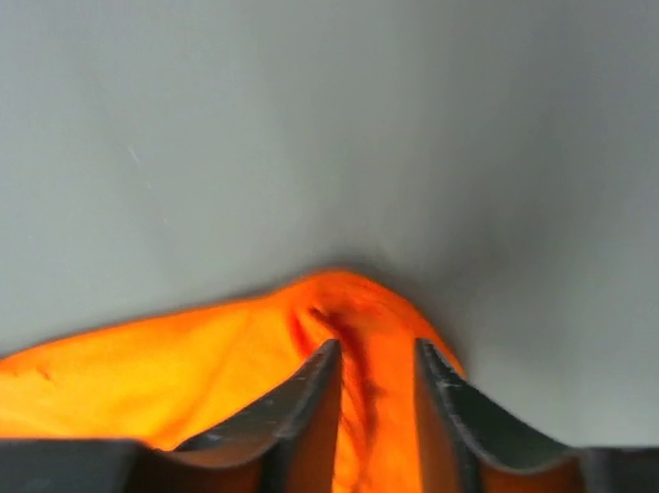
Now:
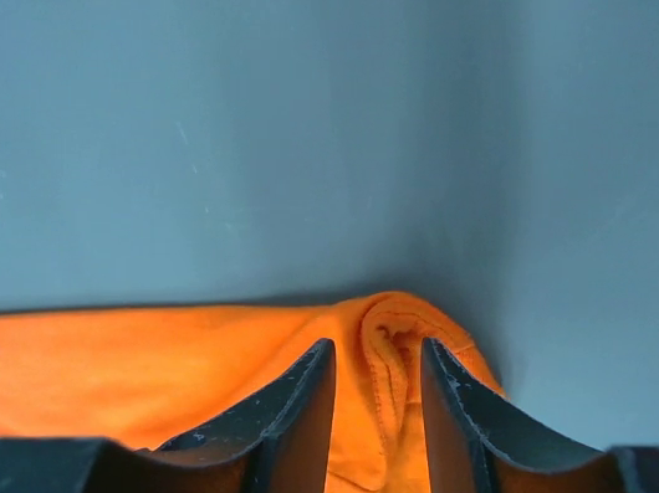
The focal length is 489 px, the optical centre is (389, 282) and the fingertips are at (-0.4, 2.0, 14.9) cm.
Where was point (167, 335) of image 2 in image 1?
[157, 343]
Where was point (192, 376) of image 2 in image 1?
[178, 381]
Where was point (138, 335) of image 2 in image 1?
[138, 346]
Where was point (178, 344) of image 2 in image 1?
[166, 350]
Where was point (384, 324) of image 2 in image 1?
[318, 307]
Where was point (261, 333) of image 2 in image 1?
[220, 332]
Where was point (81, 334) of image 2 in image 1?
[101, 351]
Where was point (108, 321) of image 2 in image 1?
[117, 336]
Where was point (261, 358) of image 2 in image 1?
[222, 356]
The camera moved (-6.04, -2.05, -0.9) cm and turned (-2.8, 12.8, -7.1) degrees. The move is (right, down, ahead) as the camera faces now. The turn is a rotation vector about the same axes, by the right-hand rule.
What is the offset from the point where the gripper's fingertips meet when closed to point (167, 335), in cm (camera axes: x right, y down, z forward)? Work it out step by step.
In image 1: (157, 343)
Lens distortion: small
Without the rotation = (157, 343) rotated by (2.8, -12.8, 7.1) degrees = (0, 285)
Parallax in x = 0 - 167 = -167 px
Pixels from centre = 0 - 389 = -389 px
Depth = (focal length × move right - pixels from centre × move ahead) / parallax = (489 × (-6.04) - (-389) × (-0.9)) / (-167) = (-2953.56 - 350.1) / (-167) = -3303.66 / (-167) = 19.8 cm
Right of the camera = (x - centre x) × depth / focal length = (167 - 389) × 19.8 / 489 = -9.0 cm
Down from the camera = (y - centre y) × depth / focal length = (335 - 282) × 19.8 / 489 = 2.1 cm
From the fingertips = (right, down, depth) - fingertips = (-9.0, 2.1, 19.8) - (-0.4, 2.0, 14.9) = (-8.6, 0.1, 4.9) cm
Is that point where the fingertips would close? no
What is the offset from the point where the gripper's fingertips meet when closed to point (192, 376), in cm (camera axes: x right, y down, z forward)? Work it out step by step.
In image 1: (178, 381)
Lens distortion: small
Without the rotation = (178, 381) rotated by (2.8, -12.8, 7.1) degrees = (23, 331)
Parallax in x = 23 - 192 = -169 px
Pixels from centre = 23 - 389 = -366 px
Depth = (focal length × move right - pixels from centre × move ahead) / parallax = (489 × (-6.04) - (-366) × (-0.9)) / (-169) = (-2953.56 - 329.4) / (-169) = -3282.96 / (-169) = 19.4 cm
Right of the camera = (x - centre x) × depth / focal length = (192 - 389) × 19.4 / 489 = -7.8 cm
Down from the camera = (y - centre y) × depth / focal length = (376 - 282) × 19.4 / 489 = 3.7 cm
From the fingertips = (right, down, depth) - fingertips = (-7.8, 3.7, 19.4) - (-0.4, 2.0, 14.9) = (-7.4, 1.7, 4.5) cm
Is that point where the fingertips would close? no
